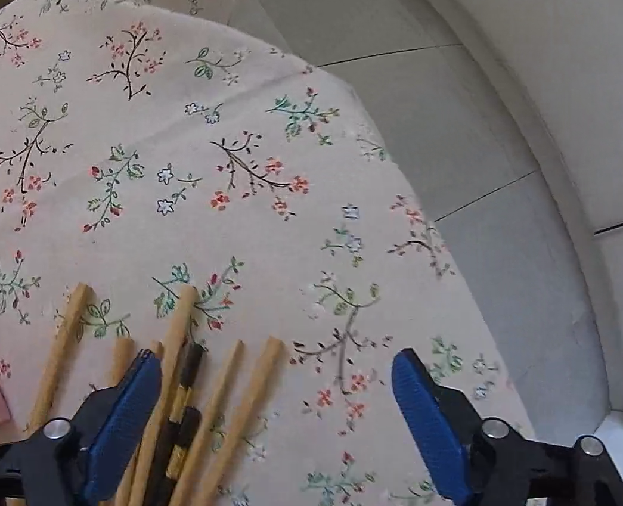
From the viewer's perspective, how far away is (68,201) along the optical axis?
0.171 metres

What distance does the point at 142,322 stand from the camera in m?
0.170

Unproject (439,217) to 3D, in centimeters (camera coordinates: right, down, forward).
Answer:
(19.4, -5.4, 53.2)

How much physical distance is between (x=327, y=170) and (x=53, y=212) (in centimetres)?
15.9

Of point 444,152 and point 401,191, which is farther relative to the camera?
point 444,152

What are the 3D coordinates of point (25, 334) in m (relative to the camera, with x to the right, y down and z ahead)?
(-0.154, 0.044, 0.152)

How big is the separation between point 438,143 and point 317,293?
0.466 meters

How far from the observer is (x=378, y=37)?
581 millimetres

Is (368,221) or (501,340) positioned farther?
(501,340)

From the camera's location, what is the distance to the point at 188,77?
0.656 feet

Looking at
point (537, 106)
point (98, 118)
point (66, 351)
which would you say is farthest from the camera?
point (537, 106)

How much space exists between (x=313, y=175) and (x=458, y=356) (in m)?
0.139

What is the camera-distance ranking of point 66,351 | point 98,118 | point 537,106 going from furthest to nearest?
1. point 537,106
2. point 98,118
3. point 66,351

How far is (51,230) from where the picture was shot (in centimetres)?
16.6

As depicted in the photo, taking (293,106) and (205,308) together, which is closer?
(205,308)

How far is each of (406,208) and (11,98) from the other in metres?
0.266

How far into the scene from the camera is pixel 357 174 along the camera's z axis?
213mm

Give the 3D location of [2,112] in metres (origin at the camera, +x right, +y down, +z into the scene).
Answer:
(-0.196, -0.094, 0.161)

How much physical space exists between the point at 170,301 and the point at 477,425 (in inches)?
5.97

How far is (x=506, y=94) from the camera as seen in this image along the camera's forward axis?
597 millimetres

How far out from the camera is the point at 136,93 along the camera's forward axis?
7.60 inches

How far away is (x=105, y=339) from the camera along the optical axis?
16.4 cm

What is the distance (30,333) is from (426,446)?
195 millimetres
